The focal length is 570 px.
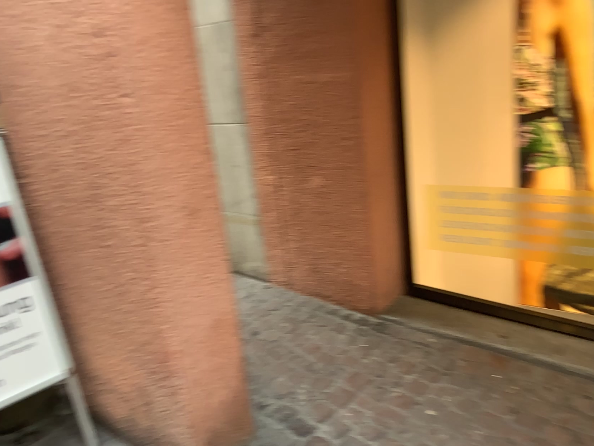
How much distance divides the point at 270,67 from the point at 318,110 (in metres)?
0.31

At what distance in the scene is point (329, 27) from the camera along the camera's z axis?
8.04ft

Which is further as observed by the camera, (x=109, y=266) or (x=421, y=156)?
(x=421, y=156)

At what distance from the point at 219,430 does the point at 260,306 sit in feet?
3.21

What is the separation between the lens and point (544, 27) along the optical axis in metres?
2.79

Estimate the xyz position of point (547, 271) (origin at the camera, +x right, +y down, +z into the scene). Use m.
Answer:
(1.37, 0.27, 3.13)

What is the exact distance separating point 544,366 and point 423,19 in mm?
1944

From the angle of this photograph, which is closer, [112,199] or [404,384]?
[112,199]

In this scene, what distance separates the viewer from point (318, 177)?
2.66 metres

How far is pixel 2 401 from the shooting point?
6.14 feet

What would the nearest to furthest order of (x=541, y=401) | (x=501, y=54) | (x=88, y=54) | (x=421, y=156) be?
(x=88, y=54)
(x=541, y=401)
(x=501, y=54)
(x=421, y=156)

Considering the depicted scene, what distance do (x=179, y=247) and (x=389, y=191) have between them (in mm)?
1756

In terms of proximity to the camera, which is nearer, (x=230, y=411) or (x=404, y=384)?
(x=230, y=411)

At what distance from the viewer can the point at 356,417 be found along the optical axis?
2.11m

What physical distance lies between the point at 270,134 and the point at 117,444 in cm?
150

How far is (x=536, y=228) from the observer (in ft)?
7.94

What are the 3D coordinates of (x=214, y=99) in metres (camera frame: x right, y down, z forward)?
(-0.43, -0.64, 2.95)

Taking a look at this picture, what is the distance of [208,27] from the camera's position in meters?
2.79

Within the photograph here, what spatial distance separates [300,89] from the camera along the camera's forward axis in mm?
2566

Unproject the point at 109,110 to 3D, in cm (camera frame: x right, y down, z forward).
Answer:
(-51, -30, 153)

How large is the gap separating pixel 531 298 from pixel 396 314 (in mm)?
887

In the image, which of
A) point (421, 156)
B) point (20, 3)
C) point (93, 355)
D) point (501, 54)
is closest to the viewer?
point (20, 3)

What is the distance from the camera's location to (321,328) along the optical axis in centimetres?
269
